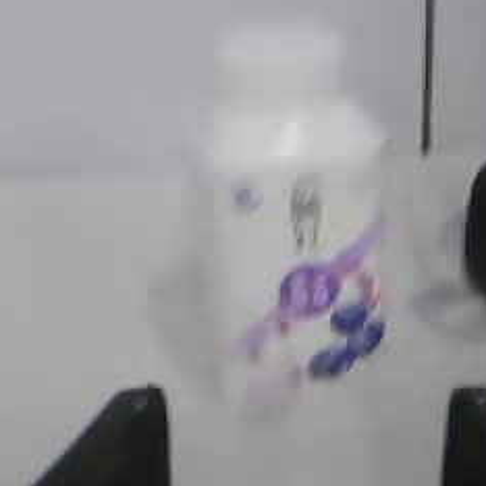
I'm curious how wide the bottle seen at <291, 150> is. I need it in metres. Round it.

0.05

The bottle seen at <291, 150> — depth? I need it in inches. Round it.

11

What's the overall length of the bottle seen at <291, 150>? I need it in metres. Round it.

0.12

